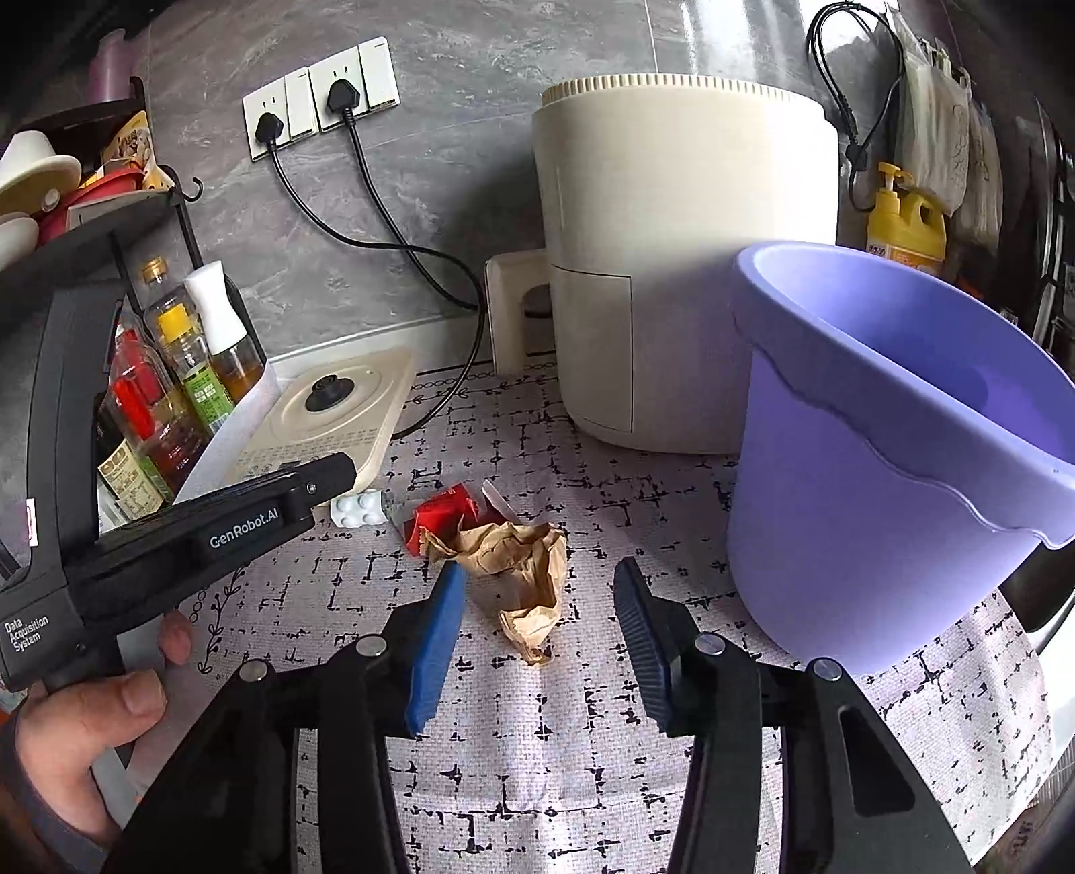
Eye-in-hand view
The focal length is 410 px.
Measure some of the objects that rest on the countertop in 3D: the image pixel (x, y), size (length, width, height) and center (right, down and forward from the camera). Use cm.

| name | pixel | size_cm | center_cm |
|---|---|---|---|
| crumpled brown paper | [534, 557] | [8.8, 5.6, 3.7] | [-1.2, 7.4, 21.3] |

